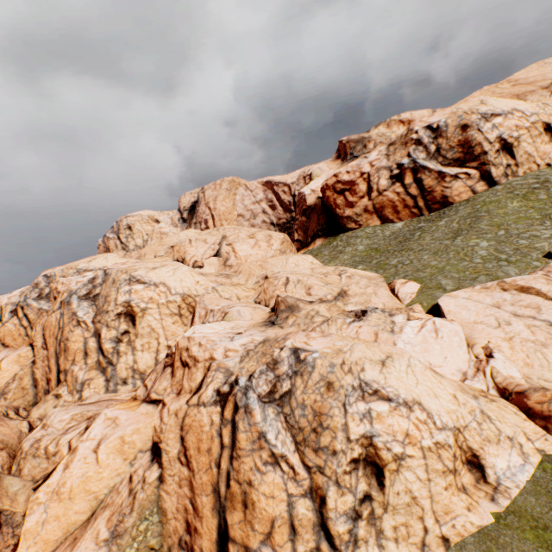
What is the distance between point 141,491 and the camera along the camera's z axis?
13.3 m

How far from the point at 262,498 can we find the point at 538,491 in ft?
33.9

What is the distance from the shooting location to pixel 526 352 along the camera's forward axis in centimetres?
1614

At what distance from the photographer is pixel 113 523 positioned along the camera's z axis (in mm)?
12766

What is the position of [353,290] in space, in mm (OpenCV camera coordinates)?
(7429, 1370, 26562)

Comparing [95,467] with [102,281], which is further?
[102,281]

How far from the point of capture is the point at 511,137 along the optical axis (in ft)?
129

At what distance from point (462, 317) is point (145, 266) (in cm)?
3109

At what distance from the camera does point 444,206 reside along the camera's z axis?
41.7 metres

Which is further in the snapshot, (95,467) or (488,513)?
(95,467)

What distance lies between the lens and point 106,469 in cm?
1566

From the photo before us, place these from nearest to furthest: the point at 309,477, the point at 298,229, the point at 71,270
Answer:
the point at 309,477
the point at 71,270
the point at 298,229

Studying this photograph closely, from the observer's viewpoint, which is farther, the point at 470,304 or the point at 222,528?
the point at 470,304

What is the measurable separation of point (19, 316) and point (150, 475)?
3889 cm

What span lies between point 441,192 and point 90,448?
1939 inches

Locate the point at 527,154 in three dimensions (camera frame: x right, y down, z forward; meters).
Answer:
(36.55, -17.62, 40.12)

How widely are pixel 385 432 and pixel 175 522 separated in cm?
1061

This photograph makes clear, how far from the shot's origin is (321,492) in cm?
993

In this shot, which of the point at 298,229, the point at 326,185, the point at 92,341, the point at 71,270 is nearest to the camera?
the point at 92,341

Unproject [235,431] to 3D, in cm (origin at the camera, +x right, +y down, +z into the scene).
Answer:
(-171, 664, 1177)

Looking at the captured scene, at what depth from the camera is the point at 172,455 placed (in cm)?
1359

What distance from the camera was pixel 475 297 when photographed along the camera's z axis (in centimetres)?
2077

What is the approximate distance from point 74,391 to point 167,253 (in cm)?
2874
